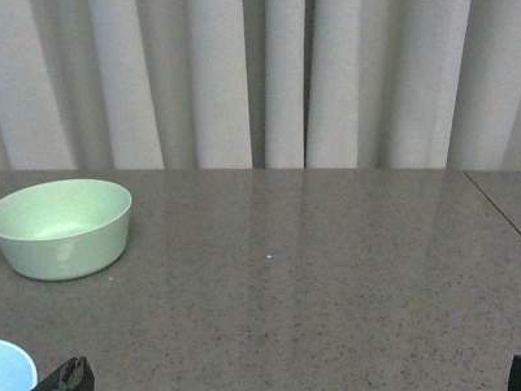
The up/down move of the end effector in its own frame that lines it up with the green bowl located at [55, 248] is 12.3cm down.
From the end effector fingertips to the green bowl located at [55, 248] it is 32.7cm.
